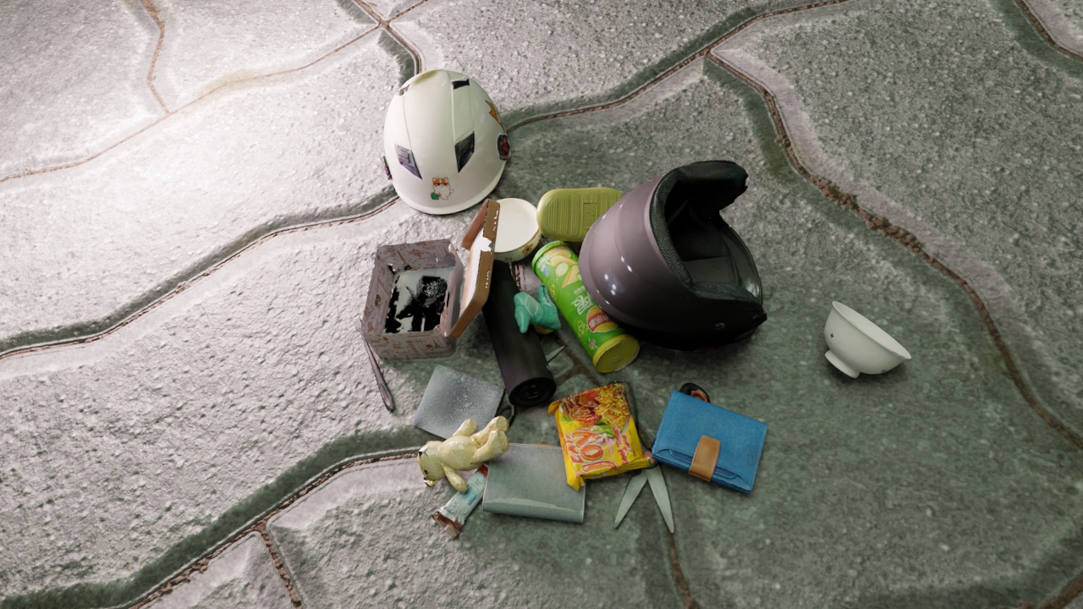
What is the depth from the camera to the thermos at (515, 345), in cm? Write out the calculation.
Opposite edges: (495, 261), (542, 406)
True size parallel to the image plane ≈ 22.2 cm
Size in the image = √((542 - 495)² + (406 - 261)²) = 152 px
Focal length ≈ 780 px
Distance = focal length · true size / size in the image = 780 · 22.2 / 152 = 113.9 cm
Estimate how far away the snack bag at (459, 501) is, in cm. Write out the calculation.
Opposite edges: (434, 520), (487, 467)
True size parallel to the image plane ≈ 9.9 cm
Size in the image = √((487 - 434)² + (520 - 467)²) = 75 px
Distance = focal length · true size / size in the image = 780 · 9.9 / 75 = 103.0 cm
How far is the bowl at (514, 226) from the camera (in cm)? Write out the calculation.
Opposite edges: (516, 198), (516, 261)
True size parallel to the image plane ≈ 10.2 cm
Size in the image = 261 - 198 = 63 px
Distance = focal length · true size / size in the image = 780 · 10.2 / 63 = 126.3 cm
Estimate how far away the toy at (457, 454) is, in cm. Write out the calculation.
Opposite edges: (422, 476), (508, 425)
True size parallel to the image plane ≈ 13.2 cm
Size in the image = √((508 - 422)² + (476 - 425)²) = 100 px
Distance = focal length · true size / size in the image = 780 · 13.2 / 100 = 103.0 cm
